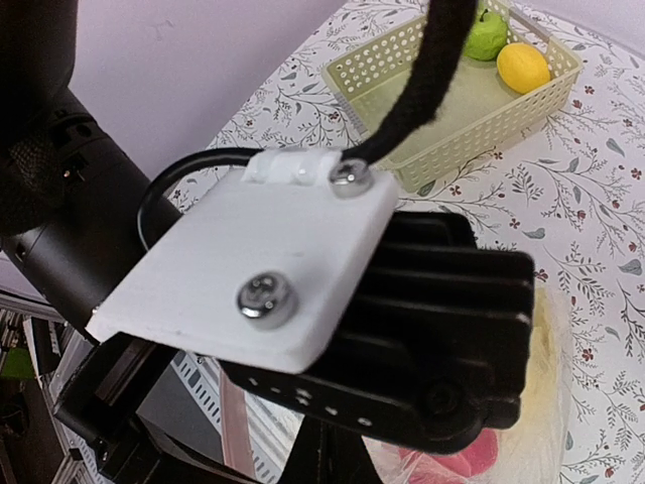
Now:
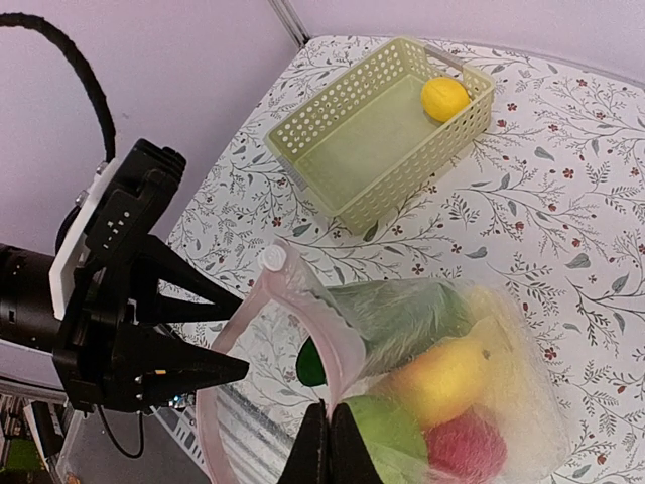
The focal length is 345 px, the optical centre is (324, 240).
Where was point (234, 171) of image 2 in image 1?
[280, 97]
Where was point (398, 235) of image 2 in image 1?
[456, 196]
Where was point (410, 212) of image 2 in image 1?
[472, 174]
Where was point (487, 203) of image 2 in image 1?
[552, 183]
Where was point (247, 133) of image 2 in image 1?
[299, 60]
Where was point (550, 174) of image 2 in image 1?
[619, 170]
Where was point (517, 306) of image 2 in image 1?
[565, 298]
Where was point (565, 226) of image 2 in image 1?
[625, 227]
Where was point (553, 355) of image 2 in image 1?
[590, 357]
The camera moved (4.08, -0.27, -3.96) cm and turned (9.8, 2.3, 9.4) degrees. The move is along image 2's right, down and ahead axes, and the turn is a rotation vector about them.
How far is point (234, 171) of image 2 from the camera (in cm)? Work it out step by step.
Match in image 1: (280, 97)
Lens distortion: too large to triangulate
Depth by eye: about 63.7 cm
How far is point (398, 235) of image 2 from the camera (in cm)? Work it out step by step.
Match in image 1: (456, 196)
Lens distortion: too large to triangulate
Depth by eye: about 44.7 cm
